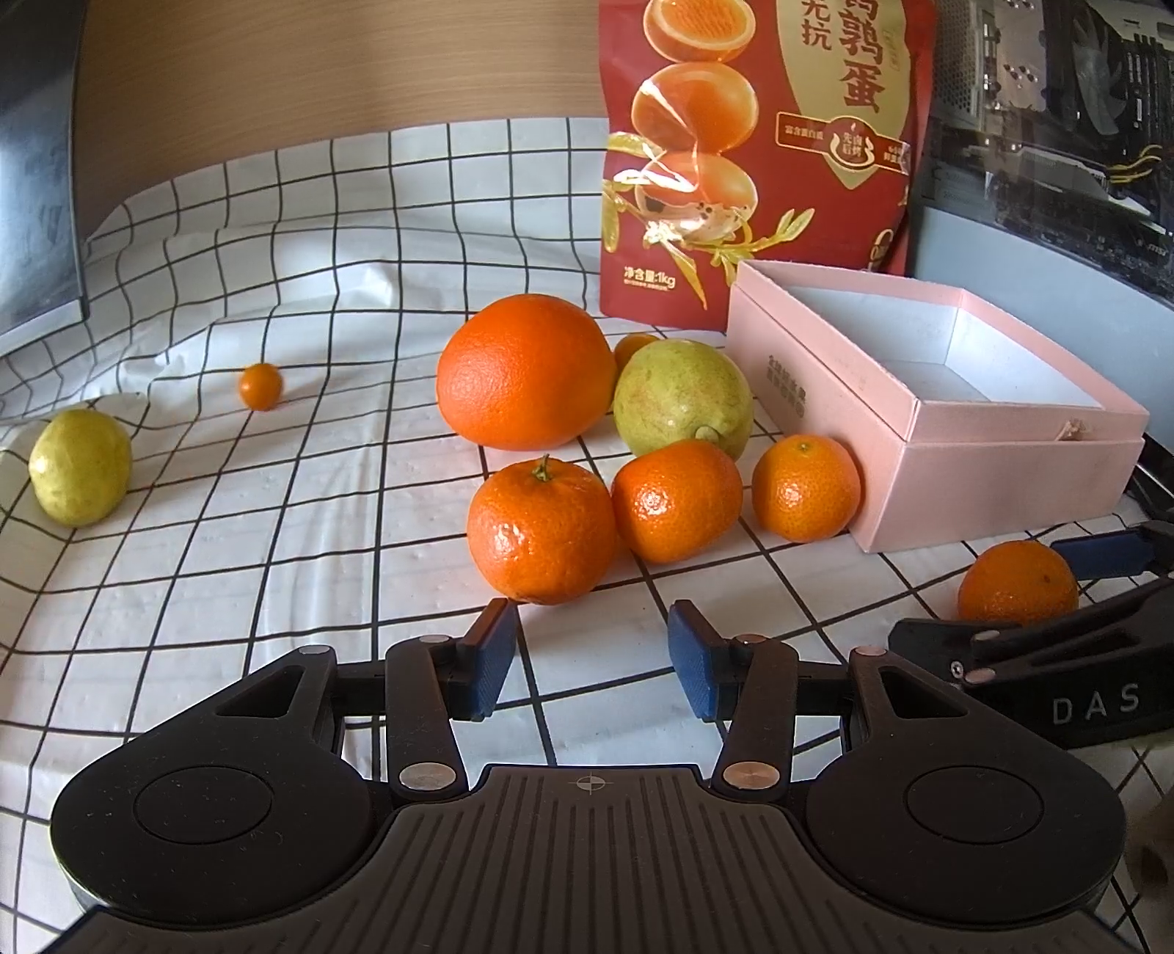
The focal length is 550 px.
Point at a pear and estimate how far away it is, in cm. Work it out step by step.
Pixel: (679, 389)
Edge pixels: (614, 395), (751, 401)
Apparent size = sqrt((751 - 614)^2 + (401 - 395)^2) = 137 px
Physical size ≈ 5.7 cm
Depth = focal length * physical size / apparent size = 550 * 5.7 / 137 = 22.9 cm
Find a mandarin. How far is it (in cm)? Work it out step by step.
Pixel: (527, 372)
Edge pixels: (437, 372), (616, 372)
Apparent size = 616 - 437 = 179 px
Physical size ≈ 7.8 cm
Depth = focal length * physical size / apparent size = 550 * 7.8 / 179 = 24.0 cm
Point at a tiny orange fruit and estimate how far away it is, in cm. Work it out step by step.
Pixel: (674, 498)
Edge pixels: (616, 525), (740, 477)
Apparent size = sqrt((740 - 616)^2 + (525 - 477)^2) = 133 px
Physical size ≈ 4.5 cm
Depth = focal length * physical size / apparent size = 550 * 4.5 / 133 = 18.6 cm
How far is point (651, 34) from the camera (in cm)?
28.4
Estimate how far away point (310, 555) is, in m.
0.199
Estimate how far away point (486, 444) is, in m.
0.240
